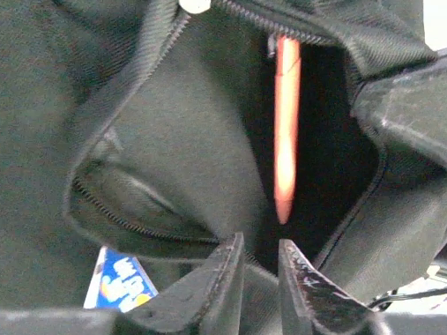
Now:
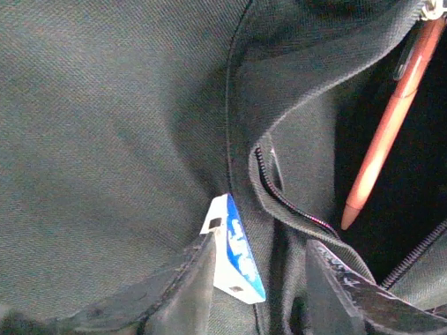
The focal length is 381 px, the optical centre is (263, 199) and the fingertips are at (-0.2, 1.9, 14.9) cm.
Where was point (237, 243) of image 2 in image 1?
[122, 284]
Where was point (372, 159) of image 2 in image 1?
[279, 147]
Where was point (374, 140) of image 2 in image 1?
[276, 126]
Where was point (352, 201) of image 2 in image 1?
[277, 194]
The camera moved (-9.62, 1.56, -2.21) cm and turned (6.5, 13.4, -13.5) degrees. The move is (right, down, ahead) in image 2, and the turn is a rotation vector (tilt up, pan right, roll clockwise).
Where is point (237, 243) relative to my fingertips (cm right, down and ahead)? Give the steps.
In image 1: (122, 284)
Lens distortion: small
Corrected for the turn = (122, 284) rotated by (-6.5, -13.4, 13.5) degrees = (-22, 292)
Parallax in x = -22 - 237 = -259 px
Pixels from centre = -22 - 263 = -285 px
Depth = (focal length * move right - pixels from centre * move ahead) / parallax = (381 * (-9.62) - (-285) * (-2.21)) / (-259) = (-3665.22 - 629.85) / (-259) = -4295.07 / (-259) = 16.6 cm
Right of the camera = (x - centre x) * depth / focal length = (237 - 263) * 16.6 / 381 = -1.1 cm
Down from the camera = (y - centre y) * depth / focal length = (243 - 199) * 16.6 / 381 = 1.9 cm
Offset = (right, down, depth) - fingertips = (-1.1, 1.9, 16.6) - (-0.2, 1.9, 14.9) = (-0.9, 0.0, 1.7) cm
If I closed now, would that point be between the fingertips? maybe
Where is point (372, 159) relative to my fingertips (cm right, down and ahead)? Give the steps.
In image 1: (279, 147)
Lens distortion: small
Corrected for the turn = (279, 147) rotated by (-6.5, -13.4, 13.5) degrees = (197, 185)
Parallax in x = 197 - 372 = -175 px
Pixels from centre = 197 - 263 = -66 px
Depth = (focal length * move right - pixels from centre * move ahead) / parallax = (381 * (-9.62) - (-66) * (-2.21)) / (-175) = (-3665.22 - 145.86) / (-175) = -3811.08 / (-175) = 21.8 cm
Right of the camera = (x - centre x) * depth / focal length = (372 - 263) * 21.8 / 381 = 6.2 cm
Down from the camera = (y - centre y) * depth / focal length = (159 - 199) * 21.8 / 381 = -2.3 cm
Offset = (right, down, depth) - fingertips = (6.2, -2.3, 21.8) - (-0.2, 1.9, 14.9) = (6.4, -4.2, 6.9) cm
If I closed now, would that point be between the fingertips? no
